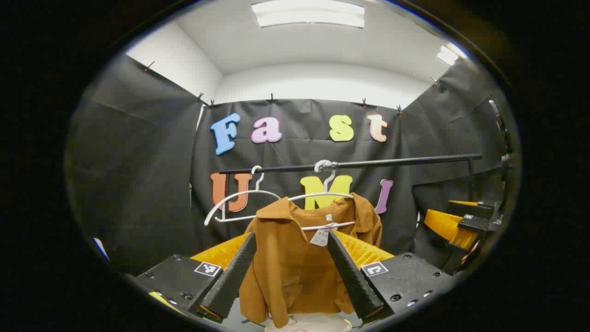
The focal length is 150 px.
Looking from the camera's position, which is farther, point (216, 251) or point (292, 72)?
point (292, 72)

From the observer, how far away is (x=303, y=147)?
0.96m

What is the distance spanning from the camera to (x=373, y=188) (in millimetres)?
842

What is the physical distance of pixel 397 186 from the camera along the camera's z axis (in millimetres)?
817

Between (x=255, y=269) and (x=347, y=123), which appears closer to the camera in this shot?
(x=255, y=269)

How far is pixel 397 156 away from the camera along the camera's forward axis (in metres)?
0.83

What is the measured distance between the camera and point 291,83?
1.54m

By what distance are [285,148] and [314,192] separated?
369 mm

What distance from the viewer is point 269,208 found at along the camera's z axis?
11.97 inches

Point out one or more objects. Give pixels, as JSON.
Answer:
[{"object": "white hanger", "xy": [322, 196]}, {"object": "rail", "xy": [392, 161]}]

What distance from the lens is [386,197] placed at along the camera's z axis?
820 millimetres

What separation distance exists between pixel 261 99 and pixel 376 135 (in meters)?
0.94

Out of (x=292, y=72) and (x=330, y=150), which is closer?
(x=330, y=150)

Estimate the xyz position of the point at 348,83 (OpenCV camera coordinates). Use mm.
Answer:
(581, -1132, 1391)

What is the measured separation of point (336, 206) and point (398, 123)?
0.92 meters

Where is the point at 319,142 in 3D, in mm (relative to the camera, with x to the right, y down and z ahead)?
(137, -199, 961)

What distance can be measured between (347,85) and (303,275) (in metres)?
1.86

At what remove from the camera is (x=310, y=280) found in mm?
301
